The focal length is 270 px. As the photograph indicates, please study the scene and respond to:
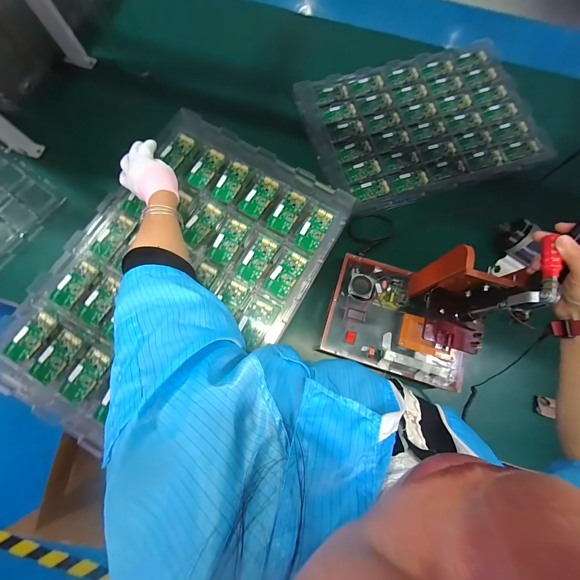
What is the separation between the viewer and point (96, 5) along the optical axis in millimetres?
814

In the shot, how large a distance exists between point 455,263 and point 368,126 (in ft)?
1.80

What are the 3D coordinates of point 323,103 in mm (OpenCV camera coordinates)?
(100, -553, 784)

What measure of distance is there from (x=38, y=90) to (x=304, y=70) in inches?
30.60

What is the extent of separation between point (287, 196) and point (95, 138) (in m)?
0.73

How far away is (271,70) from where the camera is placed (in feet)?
2.98

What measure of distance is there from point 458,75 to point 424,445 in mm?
1039

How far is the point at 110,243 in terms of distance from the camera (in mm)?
534

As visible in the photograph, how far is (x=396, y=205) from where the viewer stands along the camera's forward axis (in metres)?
0.73

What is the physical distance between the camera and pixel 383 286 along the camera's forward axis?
2.071ft

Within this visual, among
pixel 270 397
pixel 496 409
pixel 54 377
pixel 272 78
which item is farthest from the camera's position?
pixel 272 78

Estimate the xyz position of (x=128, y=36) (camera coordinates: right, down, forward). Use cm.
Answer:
(-52.3, -82.3, 86.0)

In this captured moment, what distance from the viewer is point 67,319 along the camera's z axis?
51.0 cm

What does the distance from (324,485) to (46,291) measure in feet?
2.02

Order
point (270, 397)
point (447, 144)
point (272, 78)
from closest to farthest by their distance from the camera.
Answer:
point (270, 397) < point (447, 144) < point (272, 78)

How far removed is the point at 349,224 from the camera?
71.0cm

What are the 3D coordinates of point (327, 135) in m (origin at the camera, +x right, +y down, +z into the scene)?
(0.110, -0.448, 0.767)

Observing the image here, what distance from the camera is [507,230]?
0.67m

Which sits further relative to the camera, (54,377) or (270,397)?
(54,377)

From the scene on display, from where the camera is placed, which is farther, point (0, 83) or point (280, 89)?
point (280, 89)

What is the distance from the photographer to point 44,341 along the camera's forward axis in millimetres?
496

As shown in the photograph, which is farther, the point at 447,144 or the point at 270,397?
the point at 447,144

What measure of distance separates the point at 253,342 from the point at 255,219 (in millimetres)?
256
